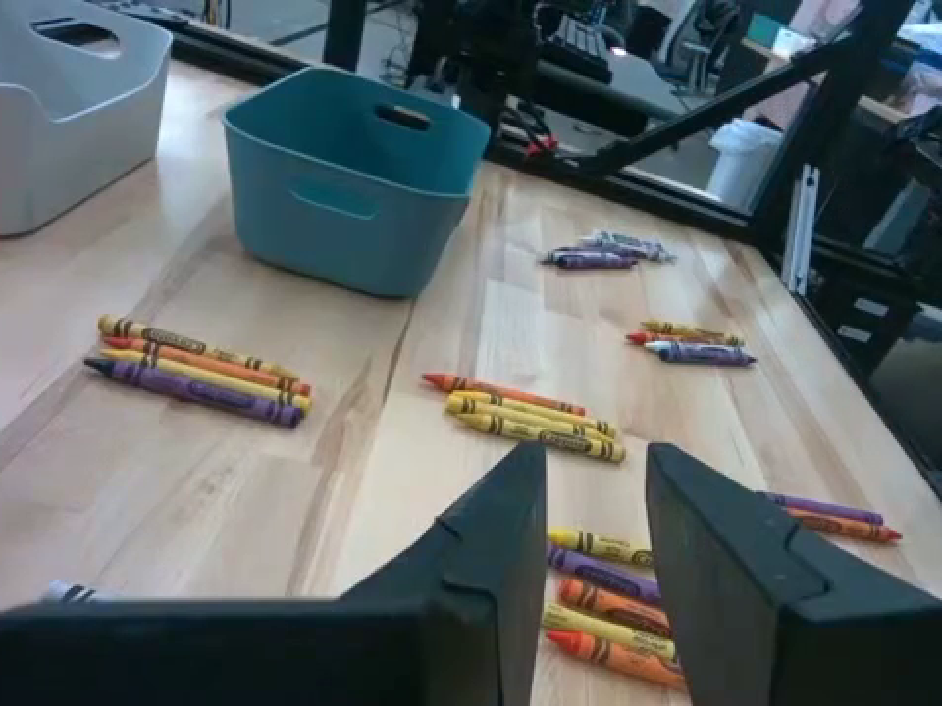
If you push the purple crayon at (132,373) sideways from its left side, as seen from the camera, does it move toward the gripper or away from the gripper?
Toward the gripper.
If the purple crayon were slid straight up to the top edge of the photo, would it still be in the right half?
No.
